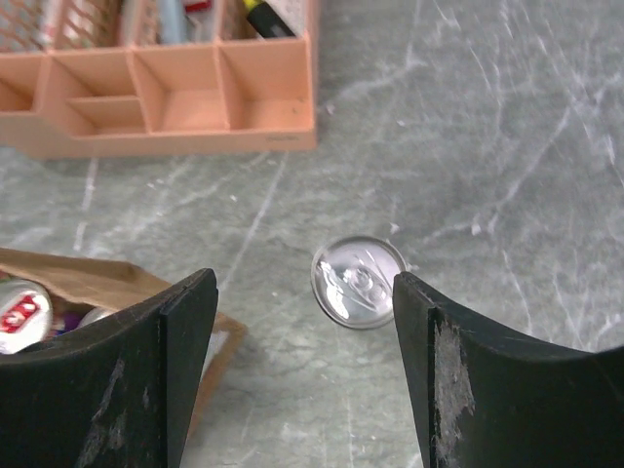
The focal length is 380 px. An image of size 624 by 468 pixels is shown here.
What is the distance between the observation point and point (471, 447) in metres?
0.077

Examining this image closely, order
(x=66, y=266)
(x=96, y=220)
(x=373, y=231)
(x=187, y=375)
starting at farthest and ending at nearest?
(x=96, y=220) → (x=373, y=231) → (x=66, y=266) → (x=187, y=375)

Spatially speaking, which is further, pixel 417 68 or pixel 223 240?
pixel 417 68

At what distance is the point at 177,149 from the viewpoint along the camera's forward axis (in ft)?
1.315

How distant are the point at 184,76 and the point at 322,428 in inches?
13.91

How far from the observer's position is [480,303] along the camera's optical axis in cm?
34.8

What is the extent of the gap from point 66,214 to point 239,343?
23.5 centimetres

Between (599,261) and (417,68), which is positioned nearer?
(599,261)

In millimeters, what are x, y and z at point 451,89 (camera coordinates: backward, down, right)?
(-408, -152, 142)

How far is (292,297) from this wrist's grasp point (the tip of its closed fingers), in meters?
0.220

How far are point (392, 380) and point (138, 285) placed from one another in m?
0.246

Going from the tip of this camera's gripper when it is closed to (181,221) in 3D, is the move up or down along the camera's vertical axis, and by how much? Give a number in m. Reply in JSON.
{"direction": "up", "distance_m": 0.026}

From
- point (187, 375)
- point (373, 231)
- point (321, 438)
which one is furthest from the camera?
point (373, 231)

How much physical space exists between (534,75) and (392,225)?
22.8 centimetres

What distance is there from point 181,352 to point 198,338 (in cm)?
1.5

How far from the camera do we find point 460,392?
8.0cm

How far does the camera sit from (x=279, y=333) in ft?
1.165

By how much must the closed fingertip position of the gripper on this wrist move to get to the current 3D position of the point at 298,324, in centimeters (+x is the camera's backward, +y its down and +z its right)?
(-20.7, 6.9, -1.6)

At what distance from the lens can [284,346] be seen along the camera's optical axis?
1.154 ft

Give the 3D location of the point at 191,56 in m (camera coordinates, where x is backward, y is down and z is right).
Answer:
(-0.348, -0.160, -0.117)

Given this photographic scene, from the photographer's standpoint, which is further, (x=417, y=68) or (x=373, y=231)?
(x=417, y=68)

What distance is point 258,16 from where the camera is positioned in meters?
0.385

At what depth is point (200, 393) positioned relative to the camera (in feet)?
1.109

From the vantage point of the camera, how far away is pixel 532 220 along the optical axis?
0.365 meters

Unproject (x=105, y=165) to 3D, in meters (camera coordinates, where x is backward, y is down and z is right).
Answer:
(-0.416, -0.072, -0.233)

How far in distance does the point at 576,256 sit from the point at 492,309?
0.095 m

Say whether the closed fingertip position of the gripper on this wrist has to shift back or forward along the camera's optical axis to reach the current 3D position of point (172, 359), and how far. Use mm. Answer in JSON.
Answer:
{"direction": "back", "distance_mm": 44}
